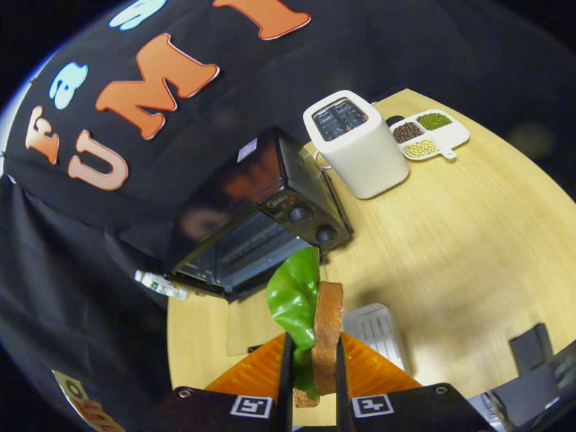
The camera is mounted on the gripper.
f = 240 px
Is the white slot toaster more distant from the camera than 0.2 metres? If something is missing from the image, reply n/a. Answer: yes
What distance separates the spot at 428,298 from the camera? No need to be exact. Answer: 0.26 metres
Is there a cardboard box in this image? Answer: no
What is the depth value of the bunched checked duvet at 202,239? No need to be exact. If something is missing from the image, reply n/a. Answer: n/a
How much is the distance from the spot at 509,230 to the wooden table at 492,259? No need to be exact. If something is missing from the image, reply n/a. Answer: 0.06 metres
